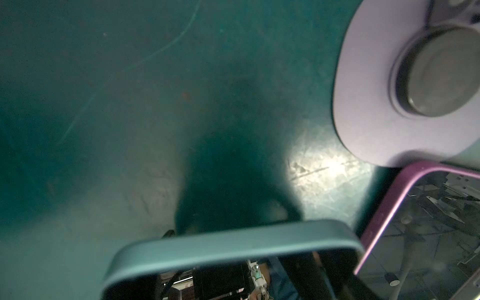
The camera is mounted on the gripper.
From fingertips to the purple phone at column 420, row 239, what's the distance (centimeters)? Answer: 10.8 centimeters
